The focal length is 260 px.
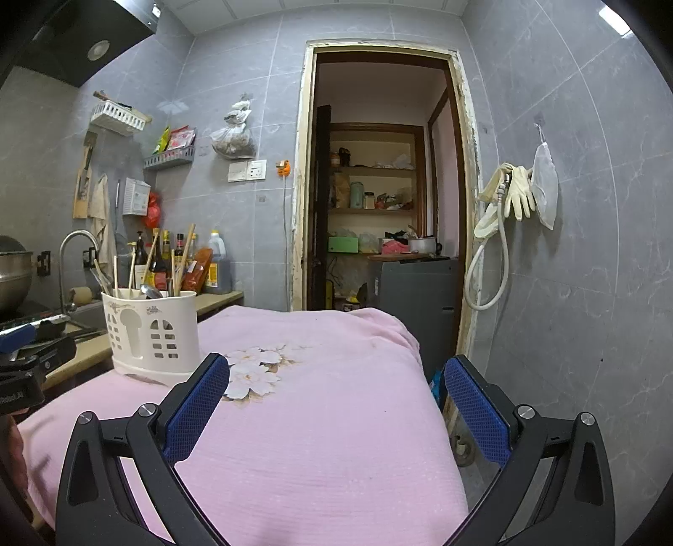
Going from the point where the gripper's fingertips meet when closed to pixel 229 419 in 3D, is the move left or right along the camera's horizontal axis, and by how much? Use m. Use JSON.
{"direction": "left", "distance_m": 0.120}

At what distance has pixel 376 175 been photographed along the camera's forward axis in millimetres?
2228

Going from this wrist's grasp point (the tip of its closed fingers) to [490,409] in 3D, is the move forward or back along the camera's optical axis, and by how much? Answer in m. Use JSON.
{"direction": "back", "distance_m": 0.062}

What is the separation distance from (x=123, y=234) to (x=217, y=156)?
55.4 centimetres

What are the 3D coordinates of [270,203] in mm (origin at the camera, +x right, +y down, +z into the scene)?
(-254, -311, 983)

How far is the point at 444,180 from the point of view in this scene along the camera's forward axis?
168.6 cm

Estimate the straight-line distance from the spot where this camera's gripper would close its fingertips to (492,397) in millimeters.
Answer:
80

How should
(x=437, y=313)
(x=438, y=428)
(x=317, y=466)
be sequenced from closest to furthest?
(x=317, y=466)
(x=438, y=428)
(x=437, y=313)

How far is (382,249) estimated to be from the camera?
6.625ft

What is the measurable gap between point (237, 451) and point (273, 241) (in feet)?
2.88

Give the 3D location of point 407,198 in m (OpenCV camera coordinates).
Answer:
(0.669, -0.752, 2.208)

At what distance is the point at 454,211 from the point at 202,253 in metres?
1.50

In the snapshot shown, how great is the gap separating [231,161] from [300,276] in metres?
0.59

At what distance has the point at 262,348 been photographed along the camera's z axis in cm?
45.7

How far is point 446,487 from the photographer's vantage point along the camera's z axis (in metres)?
0.15

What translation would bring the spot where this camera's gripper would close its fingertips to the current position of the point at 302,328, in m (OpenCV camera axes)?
(-0.072, 0.072, 0.450)

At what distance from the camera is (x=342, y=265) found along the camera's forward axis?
2.31 m

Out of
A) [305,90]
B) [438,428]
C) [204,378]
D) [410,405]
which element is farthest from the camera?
[305,90]

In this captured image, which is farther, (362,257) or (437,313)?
(362,257)

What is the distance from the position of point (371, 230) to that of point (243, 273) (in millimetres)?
1486

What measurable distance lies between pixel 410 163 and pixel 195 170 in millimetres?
1845

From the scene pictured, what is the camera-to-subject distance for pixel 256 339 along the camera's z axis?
50.3 cm

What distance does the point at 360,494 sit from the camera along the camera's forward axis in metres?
0.15

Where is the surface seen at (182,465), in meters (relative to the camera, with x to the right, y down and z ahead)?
(-0.138, 0.168, 0.159)

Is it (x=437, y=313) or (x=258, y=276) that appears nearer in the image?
(x=258, y=276)

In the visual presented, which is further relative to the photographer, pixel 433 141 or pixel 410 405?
pixel 433 141

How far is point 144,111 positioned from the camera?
0.79 meters
